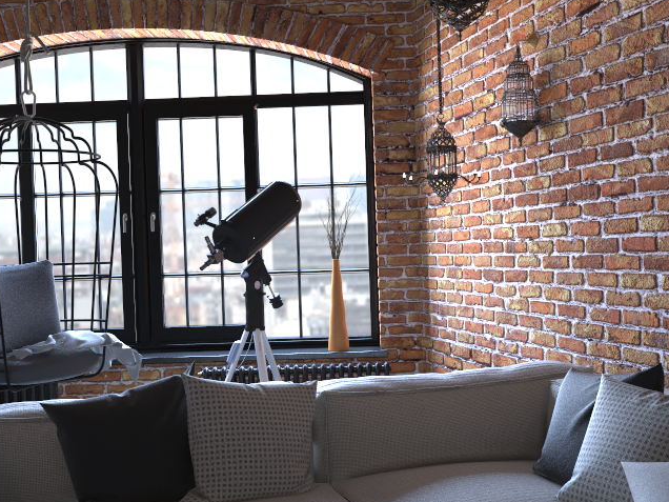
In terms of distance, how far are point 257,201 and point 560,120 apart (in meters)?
1.57

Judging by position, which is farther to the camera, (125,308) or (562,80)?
(125,308)

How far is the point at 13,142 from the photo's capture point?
41.5m

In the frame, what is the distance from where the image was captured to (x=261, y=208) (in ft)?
15.0

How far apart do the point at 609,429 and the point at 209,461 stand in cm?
111

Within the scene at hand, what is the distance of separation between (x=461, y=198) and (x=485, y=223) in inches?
12.6

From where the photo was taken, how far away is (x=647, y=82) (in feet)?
10.4

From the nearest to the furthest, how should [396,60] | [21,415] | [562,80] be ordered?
1. [21,415]
2. [562,80]
3. [396,60]

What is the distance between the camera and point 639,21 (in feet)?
10.6

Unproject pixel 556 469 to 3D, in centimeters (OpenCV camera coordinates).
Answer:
(65, 64, 271)

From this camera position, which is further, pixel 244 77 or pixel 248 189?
pixel 244 77

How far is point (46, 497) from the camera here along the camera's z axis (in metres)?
2.76

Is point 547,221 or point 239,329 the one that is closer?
point 547,221

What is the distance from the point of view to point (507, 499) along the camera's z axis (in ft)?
8.38

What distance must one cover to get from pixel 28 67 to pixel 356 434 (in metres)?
2.22

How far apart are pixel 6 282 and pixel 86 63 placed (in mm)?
40334

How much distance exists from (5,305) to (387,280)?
217 cm

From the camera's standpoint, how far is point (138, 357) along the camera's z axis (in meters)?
4.24

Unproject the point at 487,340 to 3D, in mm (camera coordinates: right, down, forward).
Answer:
(741, 433, 4505)

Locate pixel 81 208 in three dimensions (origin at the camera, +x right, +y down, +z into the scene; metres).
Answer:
(-11.44, -1.90, 42.28)

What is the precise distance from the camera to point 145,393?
2775mm

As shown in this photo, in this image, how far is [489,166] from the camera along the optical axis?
4.42m

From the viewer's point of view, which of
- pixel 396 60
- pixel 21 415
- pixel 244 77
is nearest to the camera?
pixel 21 415
